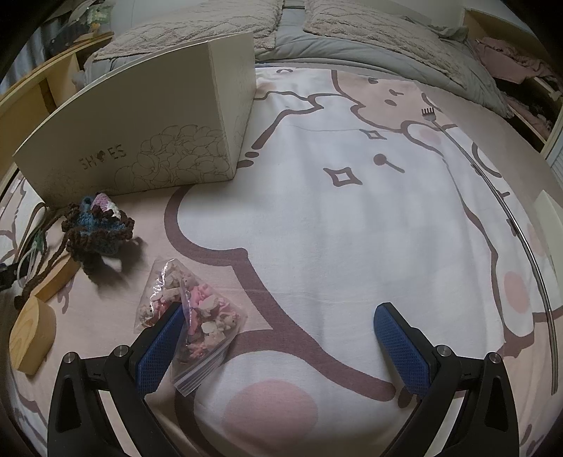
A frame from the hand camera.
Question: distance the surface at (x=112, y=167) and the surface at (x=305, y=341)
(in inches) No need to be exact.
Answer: That's roughly 8 inches.

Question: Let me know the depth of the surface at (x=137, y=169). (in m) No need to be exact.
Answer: Around 0.15 metres.

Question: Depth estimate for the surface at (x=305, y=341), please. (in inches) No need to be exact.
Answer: I'd say 4 inches.

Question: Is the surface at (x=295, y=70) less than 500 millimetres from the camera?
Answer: yes

